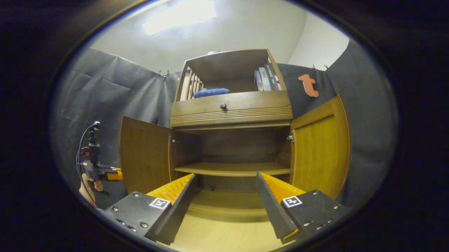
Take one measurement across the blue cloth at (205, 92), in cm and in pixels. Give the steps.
Physical size ~ 18.2 cm
Endpoints: (193, 95), (229, 89)
Size in pixels = sqrt((229 - 193)**2 + (95 - 89)**2) = 36 px
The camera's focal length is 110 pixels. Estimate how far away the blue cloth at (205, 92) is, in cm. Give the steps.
Distance from the camera = focal length * physical size / size in pixels = 110 * 18.2 / 36 = 55.6 cm
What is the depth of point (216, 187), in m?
0.796
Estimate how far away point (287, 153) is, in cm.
49.5
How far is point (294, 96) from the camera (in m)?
0.830
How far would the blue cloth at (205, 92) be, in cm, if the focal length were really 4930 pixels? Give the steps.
Distance from the camera = focal length * physical size / size in pixels = 4930 * 18.2 / 36 = 2492.4 cm
